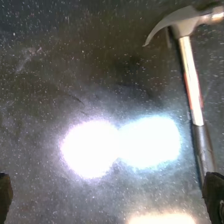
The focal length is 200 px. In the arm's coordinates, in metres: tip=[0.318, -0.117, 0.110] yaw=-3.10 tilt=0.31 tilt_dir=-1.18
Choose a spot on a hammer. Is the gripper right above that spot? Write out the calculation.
Hammer: pixel (192, 93)
Spot straight below the gripper: (121, 122)
Gap right in the picture ≈ 0.066 m
Gap up in the picture ≈ 0.031 m
Picture right, in the arm's axes = (cos(yaw), sin(yaw)) = (cos(-3.10), sin(-3.10)) = (-0.999, -0.042)
Picture up, in the arm's axes = (-sin(yaw), cos(yaw)) = (0.042, -0.999)
Move = gap right × picture right + gap up × picture up = 0.066 × (-0.999, -0.042) + 0.031 × (0.042, -0.999) = (-0.065, -0.034) m
Target = tip + move = (0.318, -0.117) + (-0.065, -0.034) = (0.253, -0.151) m
Length of the move = √((-0.065)² + (-0.034)²) = 0.073 m
Lined up (within 0.02 m)? 0.073 ≥ 0.02, so no
